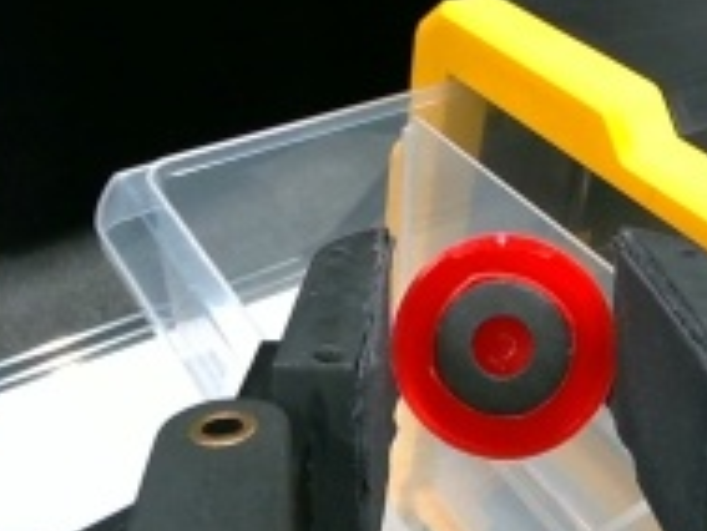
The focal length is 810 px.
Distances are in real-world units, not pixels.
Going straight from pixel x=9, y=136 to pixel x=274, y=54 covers 1.6 ft.
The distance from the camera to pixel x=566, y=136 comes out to 0.6 ft.
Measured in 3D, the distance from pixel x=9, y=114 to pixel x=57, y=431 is 3.5 ft.
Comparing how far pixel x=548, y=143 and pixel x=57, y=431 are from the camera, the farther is pixel x=57, y=431.
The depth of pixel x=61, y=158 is 5.0 ft.
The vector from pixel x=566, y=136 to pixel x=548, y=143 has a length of 0.1 ft.
